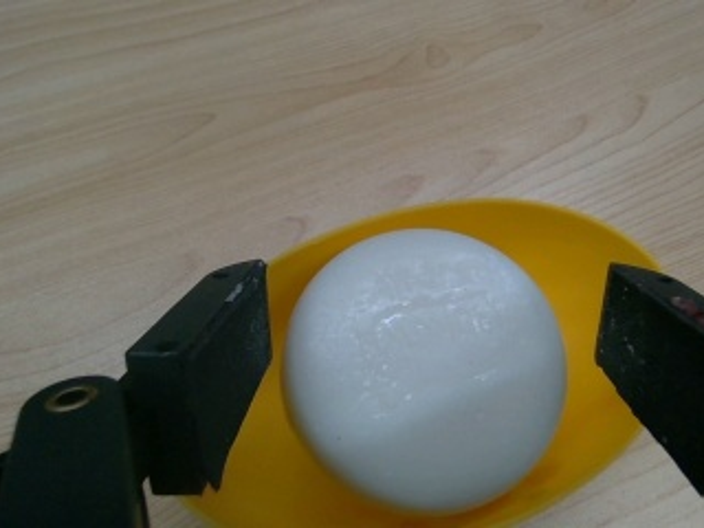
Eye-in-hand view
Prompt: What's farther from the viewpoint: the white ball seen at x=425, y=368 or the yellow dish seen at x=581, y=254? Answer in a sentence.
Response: Of the white ball seen at x=425, y=368 and the yellow dish seen at x=581, y=254, the one farther from the camera is the yellow dish.

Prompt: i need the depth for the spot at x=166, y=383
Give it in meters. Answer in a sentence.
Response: From where the picture was taken, the spot at x=166, y=383 is about 0.067 meters away.

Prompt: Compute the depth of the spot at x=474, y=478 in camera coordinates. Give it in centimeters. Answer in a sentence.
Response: In this image, the depth of the spot at x=474, y=478 is roughly 9.3 centimeters.

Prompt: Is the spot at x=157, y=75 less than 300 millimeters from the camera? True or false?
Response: true

